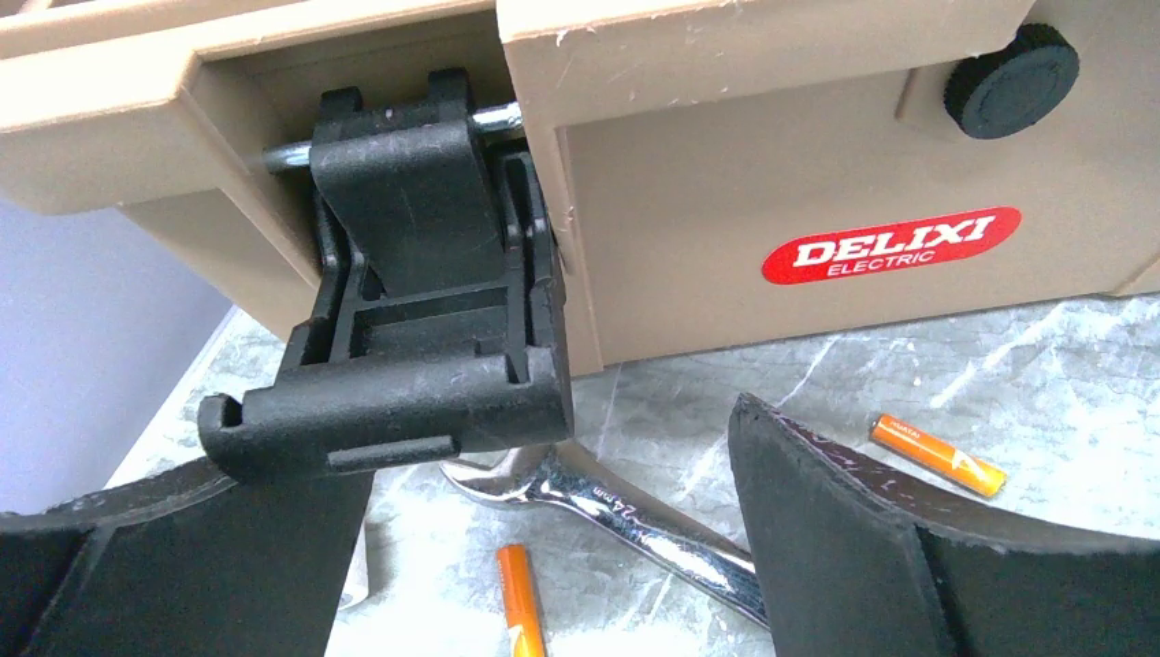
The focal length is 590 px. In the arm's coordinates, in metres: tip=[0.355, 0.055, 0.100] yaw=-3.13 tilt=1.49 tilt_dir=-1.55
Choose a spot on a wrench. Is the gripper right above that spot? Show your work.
Wrench: at (553, 475)
Where the gripper would land: (554, 401)
Gap right in the picture: about -0.012 m
Gap up in the picture: about 0.011 m (as if seen from straight overhead; perspective puts the point's pixel below the landing spot)
Picture right, in the arm's axes = (cos(yaw), sin(yaw)) = (cos(-3.13), sin(-3.13)) = (-1.000, -0.012)
Picture up, in the arm's axes = (-sin(yaw), cos(yaw)) = (0.012, -1.000)
Move = gap right * picture right + gap up * picture up = -0.012 * (-1.000, -0.012) + 0.011 * (0.012, -1.000) = (0.012, -0.011) m
Goal = tip + move = (0.355, 0.055) + (0.012, -0.011) = (0.367, 0.044) m
Distance to move = sqrt(0.012^2 + (-0.011)^2) = 0.016 m
Lined up (within 0.02 m)? 0.016 < 0.02, so yes
